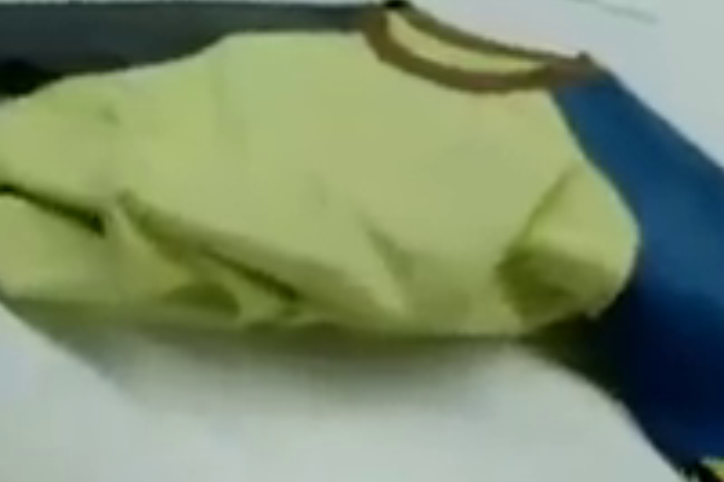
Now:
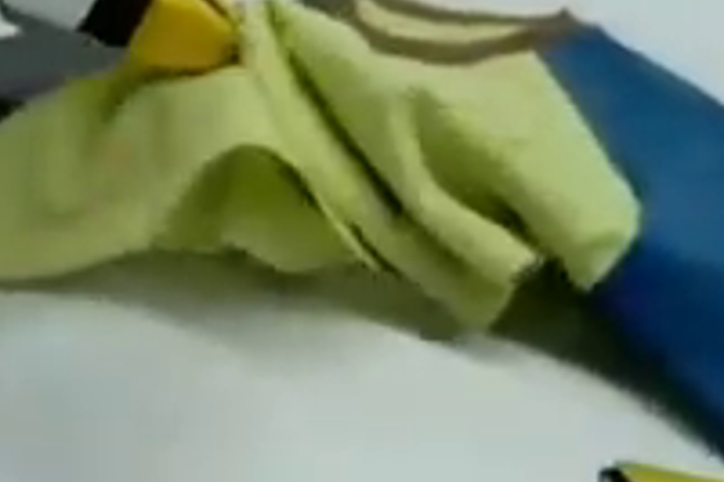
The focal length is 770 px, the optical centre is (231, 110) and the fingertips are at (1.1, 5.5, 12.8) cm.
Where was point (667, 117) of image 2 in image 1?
[667, 173]
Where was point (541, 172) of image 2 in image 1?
[545, 210]
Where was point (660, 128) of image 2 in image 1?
[660, 182]
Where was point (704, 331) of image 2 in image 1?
[684, 381]
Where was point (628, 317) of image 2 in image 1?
[615, 361]
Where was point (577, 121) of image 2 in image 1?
[583, 164]
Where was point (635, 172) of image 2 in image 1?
[633, 222]
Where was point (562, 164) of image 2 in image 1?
[566, 205]
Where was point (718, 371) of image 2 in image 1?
[695, 421]
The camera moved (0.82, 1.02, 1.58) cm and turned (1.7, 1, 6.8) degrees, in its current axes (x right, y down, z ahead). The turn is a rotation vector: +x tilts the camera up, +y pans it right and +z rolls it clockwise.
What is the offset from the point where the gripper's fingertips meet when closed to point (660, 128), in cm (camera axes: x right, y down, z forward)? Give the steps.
Same point in image 1: (660, 182)
Lens distortion: noticeable, but triangulation still works here
Without the rotation = (660, 182) rotated by (-1.7, -1, -6.8) degrees = (650, 154)
Parallax in y = 154 - 128 = 26 px
Pixels from centre = 154 - 110 = 44 px
Depth = (focal length * move down - pixels from centre * move ahead) / parallax = (770 * 1.02 - 44 * 1.58) / 26 = (785.4 - 69.52) / 26 = 715.88 / 26 = 27.5 cm
Right of the camera: about 17.2 cm
Down from the camera: about 0.7 cm
Offset = (right, down, depth) - fingertips = (17.2, 0.7, 27.5) - (1.1, 5.5, 12.8) = (16.1, -4.8, 14.7) cm
Between the fingers? no
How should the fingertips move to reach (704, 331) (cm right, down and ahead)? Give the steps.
Same point in image 1: (684, 381)
Lens distortion: too large to triangulate
Depth: about 19.6 cm
Right of the camera: about 14.4 cm
Down from the camera: about 6.7 cm
Offset = (right, down, depth) - fingertips = (14.4, 6.7, 19.6) - (1.1, 5.5, 12.8) = (13.3, 1.2, 6.8) cm
Between the fingers? no
